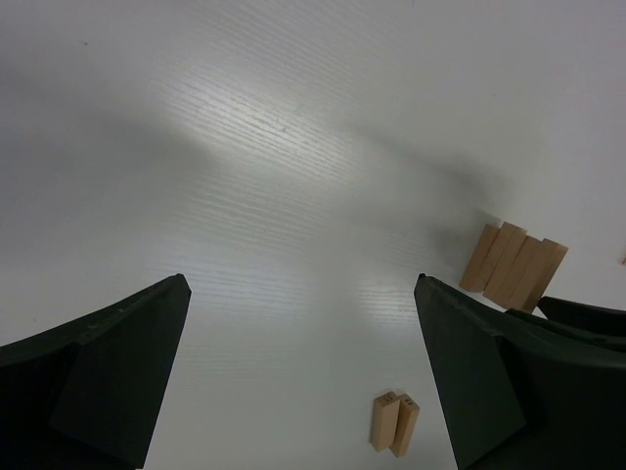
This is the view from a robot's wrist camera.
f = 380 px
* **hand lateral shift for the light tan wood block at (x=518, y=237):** Right by 208mm.
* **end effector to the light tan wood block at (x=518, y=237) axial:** 157mm.
